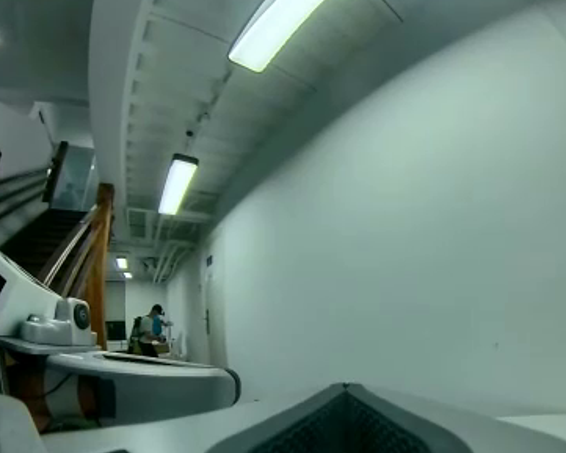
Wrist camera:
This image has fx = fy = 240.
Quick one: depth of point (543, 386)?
28.1 cm.
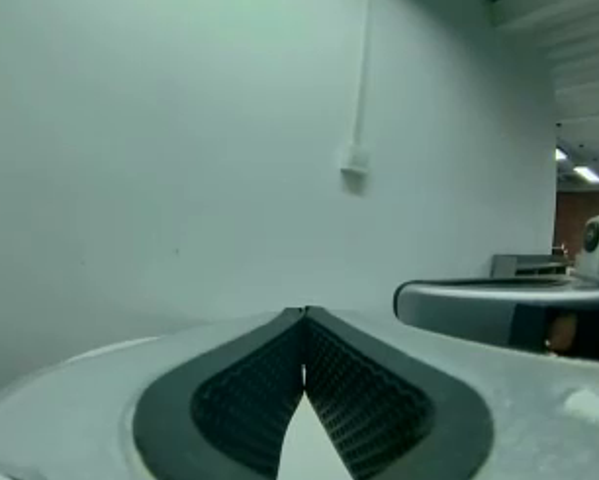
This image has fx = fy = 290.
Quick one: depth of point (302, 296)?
94.5 cm.
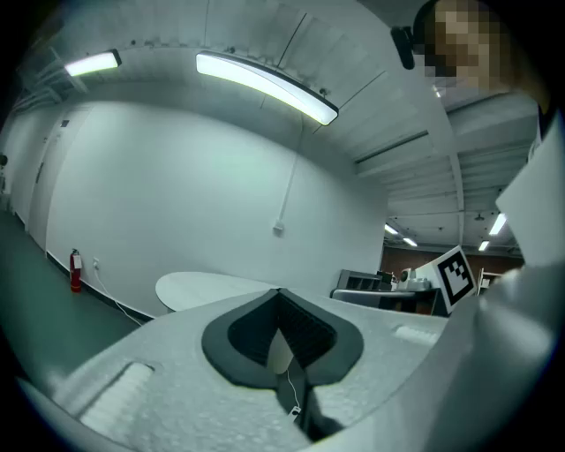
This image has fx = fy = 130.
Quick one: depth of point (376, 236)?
187.0 cm.
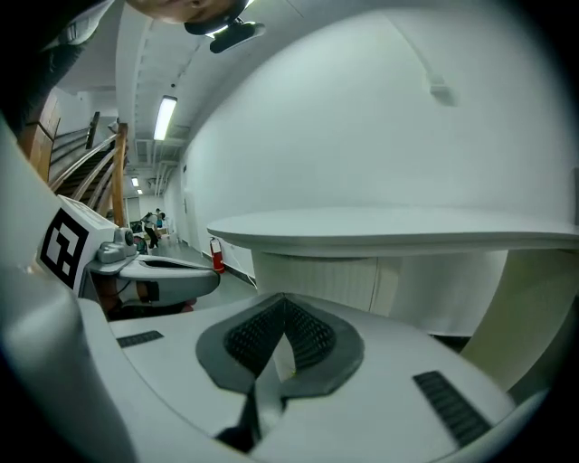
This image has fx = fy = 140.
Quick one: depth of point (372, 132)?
49.2 cm.
